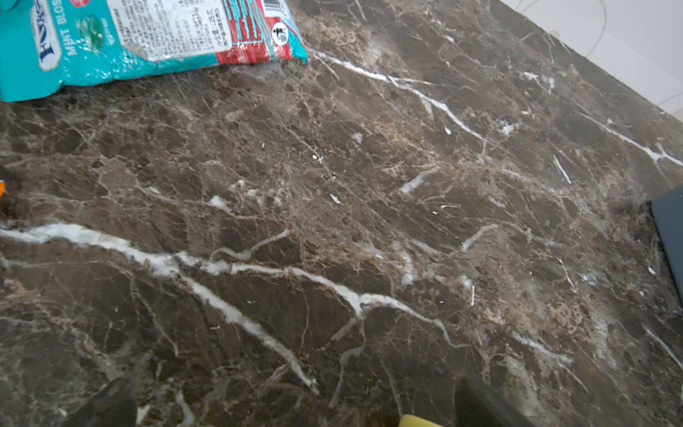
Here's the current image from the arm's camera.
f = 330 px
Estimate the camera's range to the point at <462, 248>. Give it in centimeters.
22.8 cm
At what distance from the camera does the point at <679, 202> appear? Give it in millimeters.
328 mm
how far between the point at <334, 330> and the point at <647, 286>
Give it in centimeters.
28.0 cm
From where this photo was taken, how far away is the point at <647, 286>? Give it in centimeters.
30.1 cm
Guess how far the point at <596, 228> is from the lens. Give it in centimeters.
30.2 cm
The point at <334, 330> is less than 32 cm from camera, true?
yep
